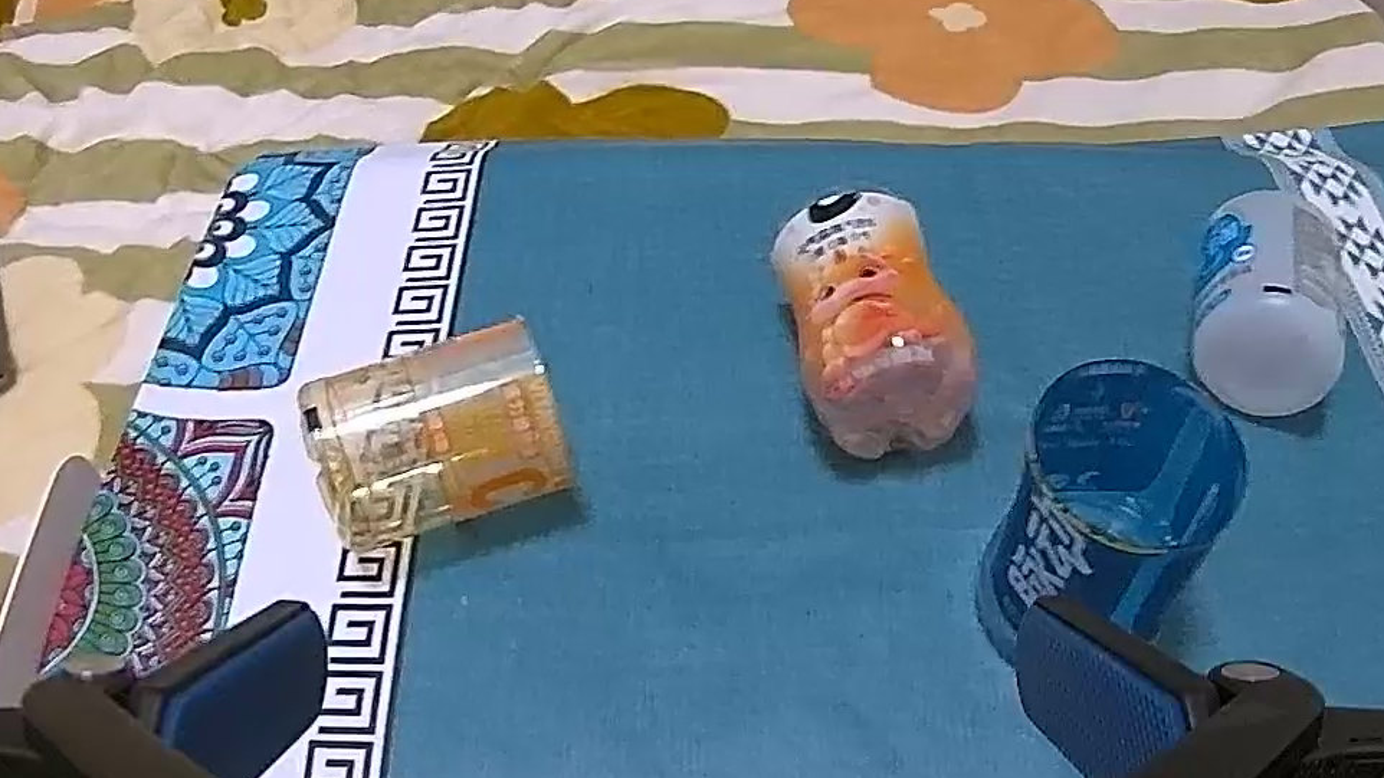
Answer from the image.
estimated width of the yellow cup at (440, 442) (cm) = 7.7
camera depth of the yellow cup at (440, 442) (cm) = 32.2
